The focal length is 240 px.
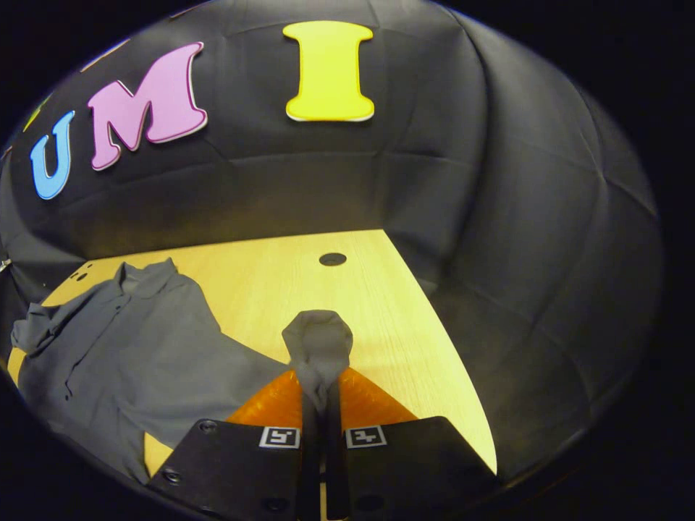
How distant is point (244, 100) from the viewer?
307mm

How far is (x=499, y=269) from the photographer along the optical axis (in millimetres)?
411

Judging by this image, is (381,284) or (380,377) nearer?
(380,377)

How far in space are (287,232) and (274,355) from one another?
376 mm

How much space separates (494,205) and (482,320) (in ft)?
0.924

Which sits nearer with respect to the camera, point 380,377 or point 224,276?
point 380,377

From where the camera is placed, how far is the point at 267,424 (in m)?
0.068

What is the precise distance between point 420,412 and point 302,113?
1.770 ft

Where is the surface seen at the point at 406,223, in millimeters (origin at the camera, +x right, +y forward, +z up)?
(150, 566, 106)

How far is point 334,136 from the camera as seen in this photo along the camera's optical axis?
40.1cm

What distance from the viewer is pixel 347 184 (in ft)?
1.606

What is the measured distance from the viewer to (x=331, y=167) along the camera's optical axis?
0.453 m

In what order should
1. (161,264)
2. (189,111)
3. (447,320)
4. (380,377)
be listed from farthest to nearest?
(447,320)
(161,264)
(189,111)
(380,377)

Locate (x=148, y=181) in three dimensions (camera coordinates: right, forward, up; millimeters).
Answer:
(-451, 362, 218)

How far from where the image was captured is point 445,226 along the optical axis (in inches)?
21.40

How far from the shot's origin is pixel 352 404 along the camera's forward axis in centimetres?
8.9

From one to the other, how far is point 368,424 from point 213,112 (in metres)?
0.537

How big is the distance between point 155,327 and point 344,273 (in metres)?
0.348

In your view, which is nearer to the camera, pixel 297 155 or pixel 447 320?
pixel 297 155

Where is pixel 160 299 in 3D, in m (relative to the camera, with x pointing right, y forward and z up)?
(-0.341, 0.320, -0.082)

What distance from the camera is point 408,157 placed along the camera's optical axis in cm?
45.6

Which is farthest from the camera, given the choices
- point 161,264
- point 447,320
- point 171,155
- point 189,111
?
point 447,320

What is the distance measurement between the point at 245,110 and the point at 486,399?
32.91 inches
